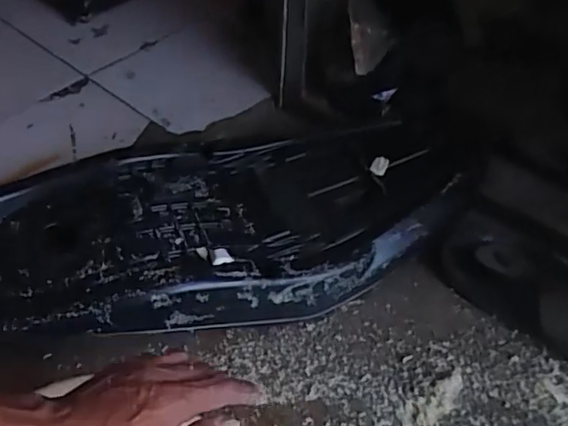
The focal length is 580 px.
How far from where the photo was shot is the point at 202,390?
389 mm

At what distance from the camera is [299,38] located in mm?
915

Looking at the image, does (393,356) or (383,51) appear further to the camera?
(383,51)

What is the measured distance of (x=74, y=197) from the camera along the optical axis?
0.671 m

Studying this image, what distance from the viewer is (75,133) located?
89.2 centimetres

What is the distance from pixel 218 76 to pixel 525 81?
453mm

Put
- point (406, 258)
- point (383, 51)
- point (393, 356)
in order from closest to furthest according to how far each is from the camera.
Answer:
point (393, 356), point (406, 258), point (383, 51)

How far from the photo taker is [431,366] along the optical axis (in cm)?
64.8

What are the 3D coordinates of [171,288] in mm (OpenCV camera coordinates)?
(-120, 79, 590)

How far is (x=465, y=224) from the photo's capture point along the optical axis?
0.753 metres

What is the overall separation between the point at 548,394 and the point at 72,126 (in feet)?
2.398

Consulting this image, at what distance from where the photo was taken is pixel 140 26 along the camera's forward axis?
1124 mm

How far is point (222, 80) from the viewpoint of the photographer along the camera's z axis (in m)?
0.969

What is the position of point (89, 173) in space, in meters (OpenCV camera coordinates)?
(-0.249, -0.051, 0.699)

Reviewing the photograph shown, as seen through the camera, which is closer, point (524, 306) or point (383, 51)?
point (524, 306)

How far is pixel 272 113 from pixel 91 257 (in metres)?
0.445

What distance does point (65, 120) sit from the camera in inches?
34.94

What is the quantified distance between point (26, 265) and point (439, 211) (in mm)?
490

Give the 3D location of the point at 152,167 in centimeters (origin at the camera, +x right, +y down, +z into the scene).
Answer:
(-17.2, -5.8, 72.3)

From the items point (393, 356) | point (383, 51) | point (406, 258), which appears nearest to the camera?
point (393, 356)

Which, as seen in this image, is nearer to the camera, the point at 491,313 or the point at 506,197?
the point at 491,313

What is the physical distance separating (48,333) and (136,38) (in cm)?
70.7

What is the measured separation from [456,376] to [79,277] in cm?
41.1
